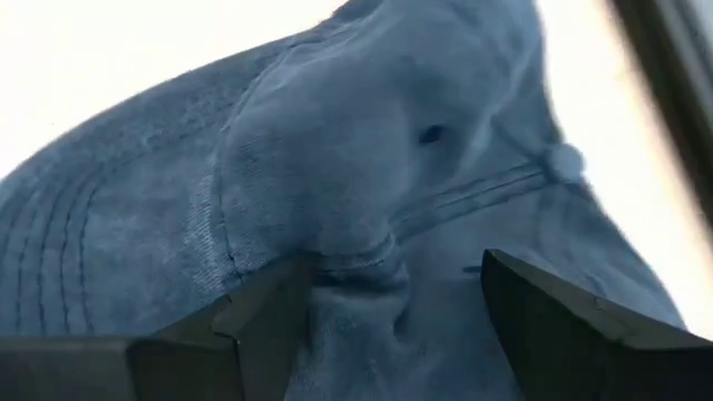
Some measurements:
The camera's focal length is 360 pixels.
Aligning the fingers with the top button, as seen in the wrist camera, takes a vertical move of 2.5 cm up.
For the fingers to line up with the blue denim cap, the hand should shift 1.1 cm to the left.
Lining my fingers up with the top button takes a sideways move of 6.7 cm to the right.
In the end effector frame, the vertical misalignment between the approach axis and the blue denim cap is 3.5 cm up.
